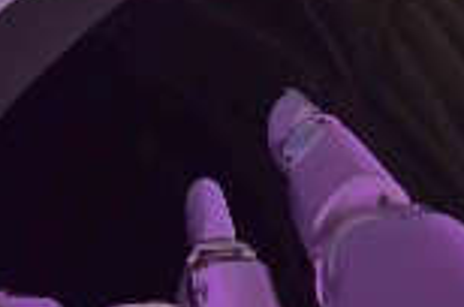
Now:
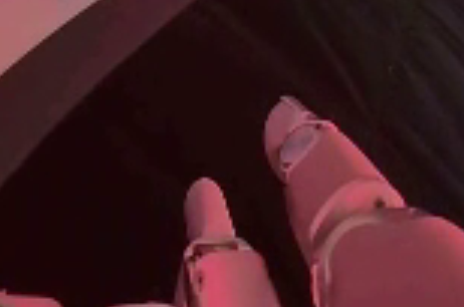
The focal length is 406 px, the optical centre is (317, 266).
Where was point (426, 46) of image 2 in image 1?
[412, 17]
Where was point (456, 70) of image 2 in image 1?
[442, 43]
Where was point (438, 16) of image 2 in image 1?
out of view
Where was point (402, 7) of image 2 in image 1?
out of view
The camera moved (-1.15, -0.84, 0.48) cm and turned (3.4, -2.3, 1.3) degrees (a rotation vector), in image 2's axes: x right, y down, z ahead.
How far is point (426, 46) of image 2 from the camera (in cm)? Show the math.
In image 1: (412, 17)
Lens distortion: too large to triangulate
Estimated depth ≈ 132.3 cm
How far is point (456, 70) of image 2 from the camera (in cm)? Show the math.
In image 1: (442, 43)
Lens distortion: too large to triangulate
Estimated depth ≈ 138.2 cm
